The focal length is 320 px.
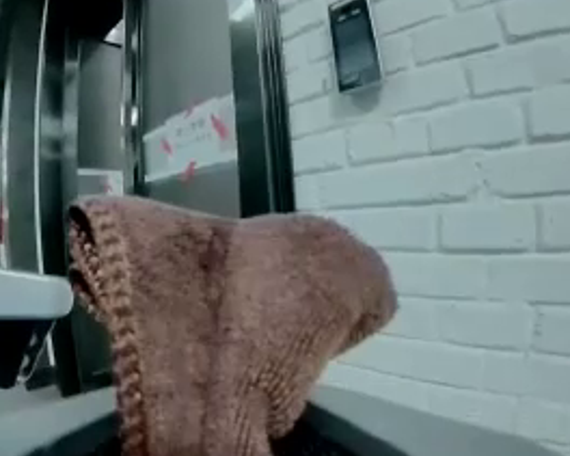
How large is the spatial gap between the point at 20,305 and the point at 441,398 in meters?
0.517

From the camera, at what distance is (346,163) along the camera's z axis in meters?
0.510

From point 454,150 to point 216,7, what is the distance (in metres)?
0.909

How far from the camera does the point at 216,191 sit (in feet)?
3.243

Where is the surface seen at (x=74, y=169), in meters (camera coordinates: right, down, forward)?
(-1.395, -0.384, 1.866)

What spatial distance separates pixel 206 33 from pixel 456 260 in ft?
3.319

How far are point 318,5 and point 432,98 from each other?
268 mm

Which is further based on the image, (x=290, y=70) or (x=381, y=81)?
(x=290, y=70)

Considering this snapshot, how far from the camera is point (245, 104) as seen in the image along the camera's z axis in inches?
22.72

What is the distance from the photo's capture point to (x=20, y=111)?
1.856 metres

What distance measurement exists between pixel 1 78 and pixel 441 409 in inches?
196.59

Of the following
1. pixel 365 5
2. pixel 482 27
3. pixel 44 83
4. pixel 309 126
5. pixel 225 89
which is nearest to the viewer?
pixel 482 27

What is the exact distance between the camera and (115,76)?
6.528 ft

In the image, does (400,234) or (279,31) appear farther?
(279,31)

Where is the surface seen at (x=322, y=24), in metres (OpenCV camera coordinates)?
(0.075, -0.345, 0.506)

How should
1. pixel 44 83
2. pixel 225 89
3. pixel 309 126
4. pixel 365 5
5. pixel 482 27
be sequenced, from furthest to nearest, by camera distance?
pixel 44 83
pixel 225 89
pixel 309 126
pixel 365 5
pixel 482 27

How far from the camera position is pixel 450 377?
429 mm

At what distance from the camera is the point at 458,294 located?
42.1cm

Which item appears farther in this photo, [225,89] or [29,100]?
[29,100]

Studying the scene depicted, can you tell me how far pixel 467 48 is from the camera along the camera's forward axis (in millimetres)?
380

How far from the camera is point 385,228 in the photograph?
0.480 m

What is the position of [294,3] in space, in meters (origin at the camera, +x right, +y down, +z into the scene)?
(0.031, -0.416, 0.534)

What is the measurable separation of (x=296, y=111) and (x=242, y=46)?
17.2cm
